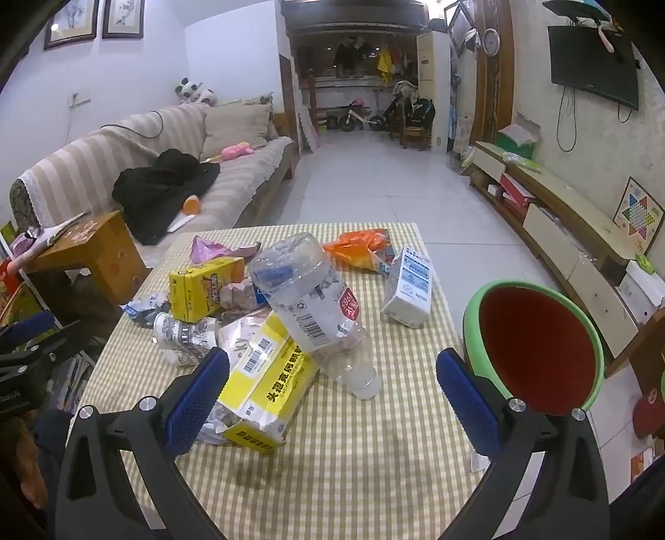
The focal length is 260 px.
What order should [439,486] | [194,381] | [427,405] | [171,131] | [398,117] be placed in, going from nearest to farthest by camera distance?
[194,381], [439,486], [427,405], [171,131], [398,117]

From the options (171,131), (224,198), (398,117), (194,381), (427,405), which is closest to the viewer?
(194,381)

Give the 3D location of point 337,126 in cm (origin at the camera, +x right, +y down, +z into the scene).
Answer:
(8.5, -269.5, 393.0)

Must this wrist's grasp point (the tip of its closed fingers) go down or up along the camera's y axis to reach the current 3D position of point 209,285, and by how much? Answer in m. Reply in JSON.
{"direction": "up", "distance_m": 0.031}

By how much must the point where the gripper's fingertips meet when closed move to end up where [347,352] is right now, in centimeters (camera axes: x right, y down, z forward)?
(1.1, 2.3, 7.6)

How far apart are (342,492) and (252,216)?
3.314 feet

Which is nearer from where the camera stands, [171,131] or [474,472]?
[474,472]

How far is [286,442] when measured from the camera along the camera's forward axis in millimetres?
216

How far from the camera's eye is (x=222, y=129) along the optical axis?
1.400 metres

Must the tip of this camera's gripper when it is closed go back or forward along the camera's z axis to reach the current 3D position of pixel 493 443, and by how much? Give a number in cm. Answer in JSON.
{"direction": "back", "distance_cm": 7.5}

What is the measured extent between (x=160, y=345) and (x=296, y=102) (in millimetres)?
2825

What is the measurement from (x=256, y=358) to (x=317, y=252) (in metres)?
0.115

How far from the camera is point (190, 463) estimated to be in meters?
0.186

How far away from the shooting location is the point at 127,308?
311mm

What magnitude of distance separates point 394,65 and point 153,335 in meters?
4.911

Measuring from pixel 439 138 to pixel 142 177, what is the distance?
3.206 metres

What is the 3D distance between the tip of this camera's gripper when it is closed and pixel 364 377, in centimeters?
12.0

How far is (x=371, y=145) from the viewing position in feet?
9.794

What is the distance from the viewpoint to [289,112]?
6.156 ft

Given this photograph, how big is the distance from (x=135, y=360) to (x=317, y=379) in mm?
276

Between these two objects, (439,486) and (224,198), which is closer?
(439,486)

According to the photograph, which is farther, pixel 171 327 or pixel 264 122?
pixel 264 122

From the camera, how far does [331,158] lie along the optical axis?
253.1 cm

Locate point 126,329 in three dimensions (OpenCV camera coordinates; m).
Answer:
(-0.352, 0.084, 0.324)

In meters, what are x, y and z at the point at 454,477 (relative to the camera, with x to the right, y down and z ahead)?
(0.118, 0.192, 0.171)

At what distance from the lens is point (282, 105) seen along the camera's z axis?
1.717 m

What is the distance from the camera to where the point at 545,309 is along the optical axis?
12.82 inches
